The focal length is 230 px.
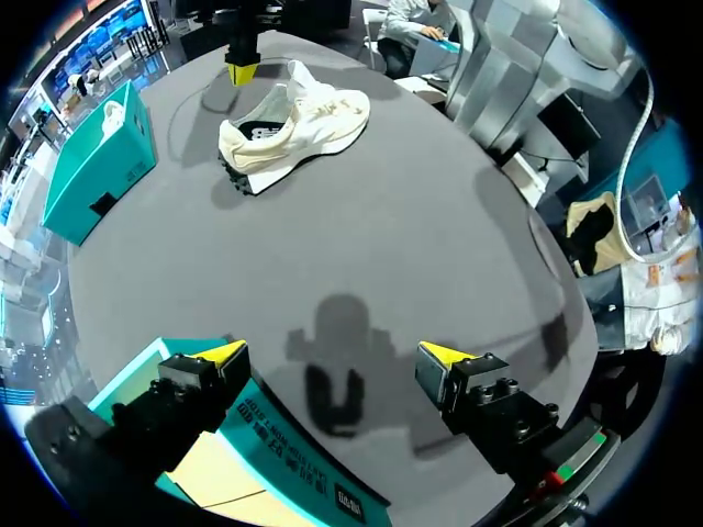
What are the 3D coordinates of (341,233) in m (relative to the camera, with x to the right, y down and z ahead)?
(-0.003, -0.040, 0.329)

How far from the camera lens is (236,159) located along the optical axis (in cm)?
27.5

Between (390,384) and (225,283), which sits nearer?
(390,384)

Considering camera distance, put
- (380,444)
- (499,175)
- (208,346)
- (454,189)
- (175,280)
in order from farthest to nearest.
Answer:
1. (499,175)
2. (454,189)
3. (175,280)
4. (380,444)
5. (208,346)

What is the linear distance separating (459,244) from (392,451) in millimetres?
333

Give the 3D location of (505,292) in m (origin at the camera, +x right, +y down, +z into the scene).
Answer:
(0.276, 0.053, 0.322)

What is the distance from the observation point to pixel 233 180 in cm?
32.3

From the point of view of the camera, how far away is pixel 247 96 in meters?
0.418

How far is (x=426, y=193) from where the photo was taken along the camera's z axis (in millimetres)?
363

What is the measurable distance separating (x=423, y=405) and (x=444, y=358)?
24.5cm

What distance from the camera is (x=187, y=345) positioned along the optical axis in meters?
0.174

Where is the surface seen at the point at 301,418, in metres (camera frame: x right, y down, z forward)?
(-0.054, 0.205, 0.249)

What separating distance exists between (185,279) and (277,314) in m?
0.157

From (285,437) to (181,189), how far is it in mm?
421

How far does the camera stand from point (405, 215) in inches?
13.64

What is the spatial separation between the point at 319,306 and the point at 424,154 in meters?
0.336

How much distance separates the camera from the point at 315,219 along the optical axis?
333 mm

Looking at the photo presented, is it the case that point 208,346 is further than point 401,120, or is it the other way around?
point 401,120

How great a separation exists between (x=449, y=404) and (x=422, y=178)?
37.3 centimetres

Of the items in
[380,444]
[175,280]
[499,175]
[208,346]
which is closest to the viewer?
[208,346]

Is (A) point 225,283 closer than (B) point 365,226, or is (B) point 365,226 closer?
(A) point 225,283

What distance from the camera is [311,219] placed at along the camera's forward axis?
1.091 ft

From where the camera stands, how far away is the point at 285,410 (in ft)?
0.823
